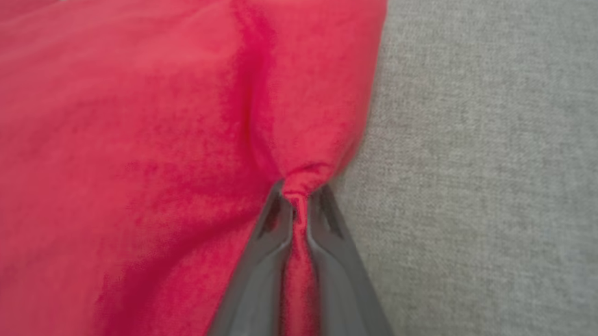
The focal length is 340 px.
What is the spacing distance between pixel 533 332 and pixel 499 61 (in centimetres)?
9.0

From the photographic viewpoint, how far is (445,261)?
8.6 cm

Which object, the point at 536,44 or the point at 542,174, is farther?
the point at 536,44

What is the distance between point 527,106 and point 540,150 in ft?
0.057

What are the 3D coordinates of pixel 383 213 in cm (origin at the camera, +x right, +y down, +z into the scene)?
(2.4, 1.3, 9.5)

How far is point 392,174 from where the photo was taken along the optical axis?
0.331ft

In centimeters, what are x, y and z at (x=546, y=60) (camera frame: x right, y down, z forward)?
(8.7, -3.8, 11.4)

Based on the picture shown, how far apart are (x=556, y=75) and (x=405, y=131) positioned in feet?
0.187

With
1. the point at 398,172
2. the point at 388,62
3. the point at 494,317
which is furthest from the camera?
the point at 388,62

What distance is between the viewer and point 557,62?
0.371 feet

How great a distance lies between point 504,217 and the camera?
0.291 ft

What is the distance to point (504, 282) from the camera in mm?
81

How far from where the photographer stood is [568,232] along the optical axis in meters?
0.084

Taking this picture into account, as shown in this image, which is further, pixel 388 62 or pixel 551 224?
pixel 388 62

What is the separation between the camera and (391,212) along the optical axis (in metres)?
0.095

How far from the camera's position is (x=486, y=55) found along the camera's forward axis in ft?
0.393

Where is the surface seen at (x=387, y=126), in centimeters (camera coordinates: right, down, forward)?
(2.9, -1.4, 11.0)

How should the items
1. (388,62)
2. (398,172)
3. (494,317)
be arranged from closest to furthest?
(494,317), (398,172), (388,62)

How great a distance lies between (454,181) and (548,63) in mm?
61

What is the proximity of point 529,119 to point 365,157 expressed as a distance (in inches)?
2.10

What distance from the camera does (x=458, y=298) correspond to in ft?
0.265

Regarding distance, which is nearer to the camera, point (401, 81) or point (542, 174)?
point (542, 174)
